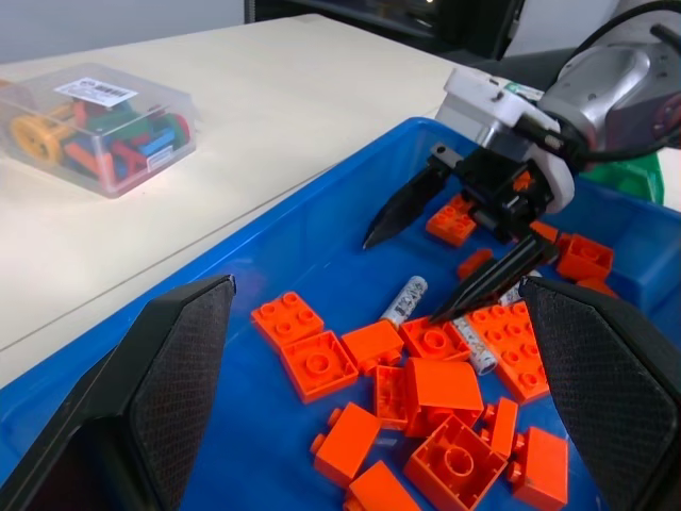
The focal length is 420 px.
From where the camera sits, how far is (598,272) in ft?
0.958

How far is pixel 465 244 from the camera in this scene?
322 mm

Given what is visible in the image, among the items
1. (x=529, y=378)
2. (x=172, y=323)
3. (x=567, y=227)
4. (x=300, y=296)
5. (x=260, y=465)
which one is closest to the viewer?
(x=172, y=323)

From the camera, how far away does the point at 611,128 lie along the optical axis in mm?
238

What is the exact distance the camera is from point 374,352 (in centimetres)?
22.3

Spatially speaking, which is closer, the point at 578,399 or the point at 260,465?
the point at 578,399

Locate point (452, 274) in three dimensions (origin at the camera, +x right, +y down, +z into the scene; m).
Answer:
(0.080, 0.012, 0.295)

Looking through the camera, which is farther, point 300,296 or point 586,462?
point 300,296

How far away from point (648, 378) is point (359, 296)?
0.688ft

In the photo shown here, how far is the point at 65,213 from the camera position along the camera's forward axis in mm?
310

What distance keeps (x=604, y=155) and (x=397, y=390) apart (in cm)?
17.2

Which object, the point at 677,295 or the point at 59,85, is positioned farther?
the point at 59,85

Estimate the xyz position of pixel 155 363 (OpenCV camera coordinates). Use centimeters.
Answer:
(-2.8, 1.6, 6.3)

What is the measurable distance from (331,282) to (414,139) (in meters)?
0.157

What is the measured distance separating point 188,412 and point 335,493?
5.28 inches

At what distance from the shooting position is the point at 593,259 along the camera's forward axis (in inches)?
11.72

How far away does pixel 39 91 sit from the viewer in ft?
1.111

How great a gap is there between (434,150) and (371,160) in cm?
4.4

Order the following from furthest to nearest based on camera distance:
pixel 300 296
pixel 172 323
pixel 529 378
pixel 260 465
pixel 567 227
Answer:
pixel 567 227, pixel 300 296, pixel 529 378, pixel 260 465, pixel 172 323

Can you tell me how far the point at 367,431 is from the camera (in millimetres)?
189

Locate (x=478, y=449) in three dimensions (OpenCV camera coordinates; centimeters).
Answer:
(6.2, 8.5, 18.5)

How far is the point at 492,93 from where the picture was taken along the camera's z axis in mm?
204

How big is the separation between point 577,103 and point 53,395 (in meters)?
0.292
